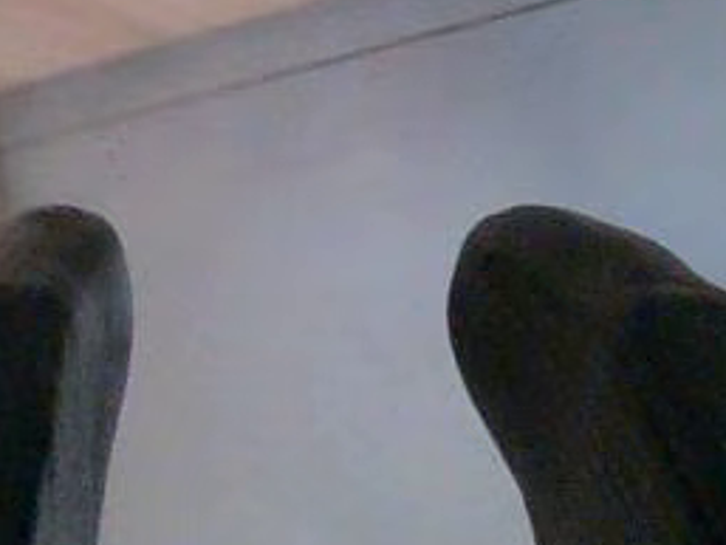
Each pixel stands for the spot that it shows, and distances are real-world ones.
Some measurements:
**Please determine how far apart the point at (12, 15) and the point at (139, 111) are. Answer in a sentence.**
Going straight from the point at (12, 15) to the point at (139, 111) covers 189 mm.

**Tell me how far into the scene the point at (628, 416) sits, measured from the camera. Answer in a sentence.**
The distance from the camera to the point at (628, 416) is 71 mm.

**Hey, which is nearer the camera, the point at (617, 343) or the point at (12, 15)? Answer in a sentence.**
Depth-wise, of the point at (617, 343) and the point at (12, 15), the nearer is the point at (617, 343).

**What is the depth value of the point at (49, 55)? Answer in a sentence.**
Looking through the camera, the point at (49, 55) is about 627 mm away.

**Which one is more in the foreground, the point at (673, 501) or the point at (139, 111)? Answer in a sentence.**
Of the point at (673, 501) and the point at (139, 111), nearest the camera position is the point at (673, 501).

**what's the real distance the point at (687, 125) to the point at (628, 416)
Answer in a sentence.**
The real-world distance between the point at (687, 125) and the point at (628, 416) is approximately 622 mm.

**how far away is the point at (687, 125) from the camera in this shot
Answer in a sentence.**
The point at (687, 125) has a depth from the camera of 664 mm.

